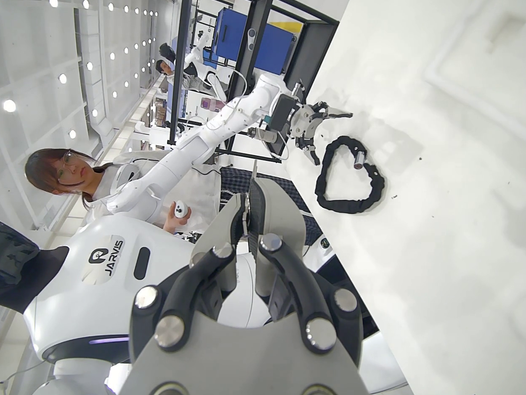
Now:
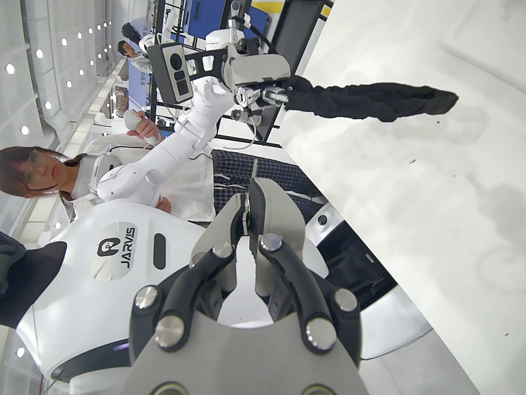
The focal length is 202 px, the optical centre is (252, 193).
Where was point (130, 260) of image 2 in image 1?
[113, 269]
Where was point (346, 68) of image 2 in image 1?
[344, 93]
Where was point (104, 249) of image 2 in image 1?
[94, 257]
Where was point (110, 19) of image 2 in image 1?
[154, 36]
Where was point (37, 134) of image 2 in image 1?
[83, 138]
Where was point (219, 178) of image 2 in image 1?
[225, 194]
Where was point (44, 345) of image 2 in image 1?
[40, 330]
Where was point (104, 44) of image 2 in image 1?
[147, 59]
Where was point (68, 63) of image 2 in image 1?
[115, 75]
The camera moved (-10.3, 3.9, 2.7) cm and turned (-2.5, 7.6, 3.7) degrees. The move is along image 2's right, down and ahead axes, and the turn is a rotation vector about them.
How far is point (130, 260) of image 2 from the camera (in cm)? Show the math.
Same point in image 1: (113, 269)
Lens distortion: small
With the camera's turn undone = (113, 269) rotated by (2.5, -7.6, -3.7) degrees = (78, 277)
Shift in x = 78 - 130 = -52 px
Pixels from centre = 78 - 252 = -174 px
Depth = (focal length * move right - pixels from centre * move ahead) / shift = (202 * (-10.3) - (-174) * 2.7) / (-52) = (-2080.6 - (-469.8)) / (-52) = -1610.8 / (-52) = 31.0 cm
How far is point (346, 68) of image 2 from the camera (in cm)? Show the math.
Same point in image 1: (344, 93)
Lens distortion: too large to triangulate
Depth by eye ~ 54.4 cm
